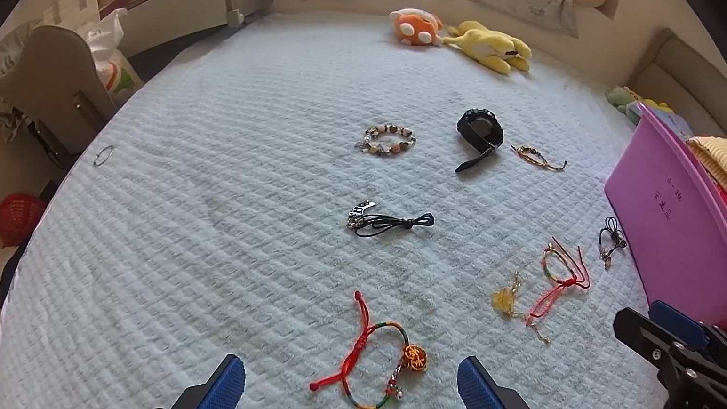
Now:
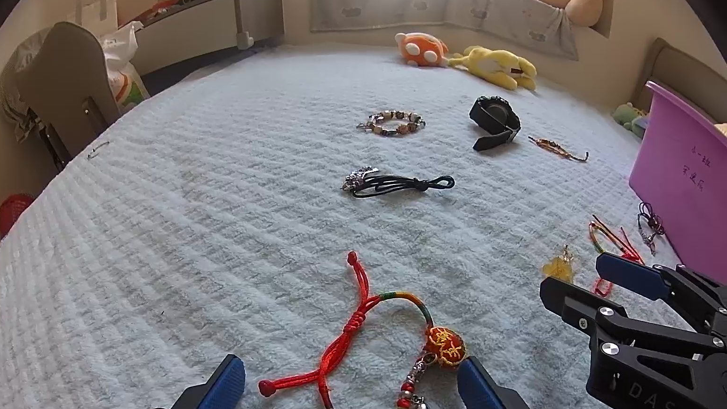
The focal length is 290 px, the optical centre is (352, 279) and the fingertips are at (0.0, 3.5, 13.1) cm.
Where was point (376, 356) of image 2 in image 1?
[374, 362]
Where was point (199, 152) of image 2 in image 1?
[215, 174]
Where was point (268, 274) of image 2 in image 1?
[300, 305]
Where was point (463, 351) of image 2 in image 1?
[425, 361]
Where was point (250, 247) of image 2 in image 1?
[283, 283]
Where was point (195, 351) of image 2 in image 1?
[260, 364]
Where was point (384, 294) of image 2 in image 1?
[379, 323]
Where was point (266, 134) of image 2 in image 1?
[274, 154]
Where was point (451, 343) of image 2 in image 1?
[417, 357]
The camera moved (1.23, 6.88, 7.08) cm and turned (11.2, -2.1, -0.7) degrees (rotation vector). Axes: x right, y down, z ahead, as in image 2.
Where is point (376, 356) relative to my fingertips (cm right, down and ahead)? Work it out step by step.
Match in image 1: (374, 362)
Lens distortion: small
With the camera's turn undone = (374, 362) rotated by (-11.2, 2.1, 0.7) degrees = (386, 429)
Parallax in y = 429 - 356 = 73 px
Pixels from centre = 429 - 279 = 150 px
Depth = (focal length * move down - pixels from centre * move ahead) / parallax = (290 * 6.88 - 150 * 7.08) / 73 = (1995.2 - 1062) / 73 = 933.2 / 73 = 12.8 cm
Right of the camera = (x - centre x) * depth / focal length = (376 - 352) * 12.8 / 290 = 1.1 cm
Down from the camera = (y - centre y) * depth / focal length = (356 - 279) * 12.8 / 290 = 3.4 cm
Offset = (right, down, depth) - fingertips = (1.1, 3.4, 12.8) - (0.0, 3.5, 13.1) = (1.1, -0.1, -0.3) cm
Between the fingers? yes
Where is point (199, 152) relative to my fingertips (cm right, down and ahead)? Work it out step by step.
Match in image 1: (215, 174)
Lens distortion: too large to triangulate
Depth by eye ≈ 25.5 cm
Right of the camera ≈ -16.2 cm
Down from the camera ≈ -13.5 cm
Offset = (right, down, depth) - fingertips = (-16.2, -13.5, 25.5) - (0.0, 3.5, 13.1) = (-16.2, -17.0, 12.4) cm
Between the fingers? no
